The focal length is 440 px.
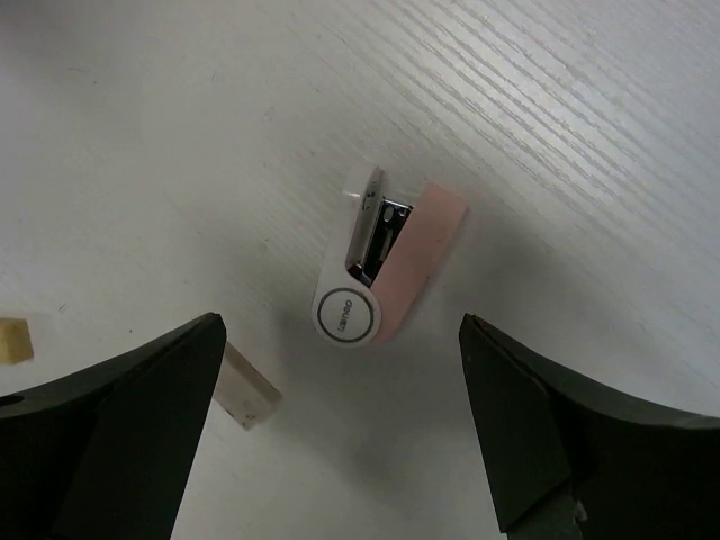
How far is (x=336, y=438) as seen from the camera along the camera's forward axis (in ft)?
0.67

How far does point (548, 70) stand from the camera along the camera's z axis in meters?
0.15

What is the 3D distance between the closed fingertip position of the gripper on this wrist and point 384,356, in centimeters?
4.7

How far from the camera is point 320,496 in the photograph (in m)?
0.22

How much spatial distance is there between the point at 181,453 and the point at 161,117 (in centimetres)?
14.3

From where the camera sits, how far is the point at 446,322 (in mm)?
179

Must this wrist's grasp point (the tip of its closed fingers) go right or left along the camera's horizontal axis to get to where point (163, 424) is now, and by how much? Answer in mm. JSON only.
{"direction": "left", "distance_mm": 41}

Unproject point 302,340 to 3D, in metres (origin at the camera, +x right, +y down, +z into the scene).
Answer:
(-0.026, 0.028, 0.198)

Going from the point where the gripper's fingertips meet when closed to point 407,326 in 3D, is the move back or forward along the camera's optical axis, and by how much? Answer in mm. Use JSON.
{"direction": "forward", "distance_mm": 34}

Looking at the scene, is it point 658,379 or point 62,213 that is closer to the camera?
point 658,379

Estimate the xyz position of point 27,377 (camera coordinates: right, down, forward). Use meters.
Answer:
(-0.190, 0.057, 0.248)

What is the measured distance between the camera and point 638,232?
0.15m

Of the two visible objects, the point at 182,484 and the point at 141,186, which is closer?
the point at 182,484

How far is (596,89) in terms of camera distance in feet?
0.48

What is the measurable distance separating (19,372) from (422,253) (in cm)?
24.4

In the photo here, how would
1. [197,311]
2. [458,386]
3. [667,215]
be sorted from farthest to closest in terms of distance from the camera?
[197,311], [458,386], [667,215]

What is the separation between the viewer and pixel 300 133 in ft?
0.58

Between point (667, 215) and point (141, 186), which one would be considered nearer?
point (667, 215)

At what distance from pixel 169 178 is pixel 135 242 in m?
0.04

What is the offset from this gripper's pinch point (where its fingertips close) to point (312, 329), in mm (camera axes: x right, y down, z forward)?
(-15, 7, 46)

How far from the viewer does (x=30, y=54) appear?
19.9cm

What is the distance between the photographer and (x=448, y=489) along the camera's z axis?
19.7 centimetres

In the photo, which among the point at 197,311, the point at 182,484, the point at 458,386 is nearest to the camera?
the point at 182,484

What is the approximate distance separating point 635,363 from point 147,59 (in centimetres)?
23.2

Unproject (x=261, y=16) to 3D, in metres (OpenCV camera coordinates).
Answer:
(-0.038, -0.101, 0.169)

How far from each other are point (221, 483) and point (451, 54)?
0.747 ft
